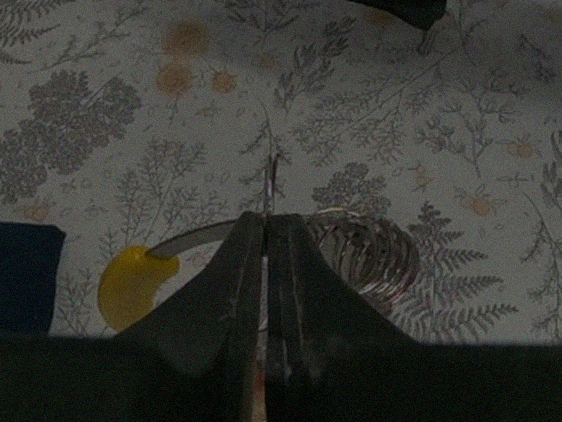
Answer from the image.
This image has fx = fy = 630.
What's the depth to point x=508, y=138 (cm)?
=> 44.7
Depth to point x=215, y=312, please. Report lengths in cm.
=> 8.7
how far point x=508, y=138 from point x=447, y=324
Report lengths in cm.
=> 14.8
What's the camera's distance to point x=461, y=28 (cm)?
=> 49.3
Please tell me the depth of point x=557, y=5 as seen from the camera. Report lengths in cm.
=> 50.2
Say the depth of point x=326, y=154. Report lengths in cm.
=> 44.4
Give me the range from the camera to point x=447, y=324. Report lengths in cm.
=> 39.0
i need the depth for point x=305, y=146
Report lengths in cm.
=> 44.7
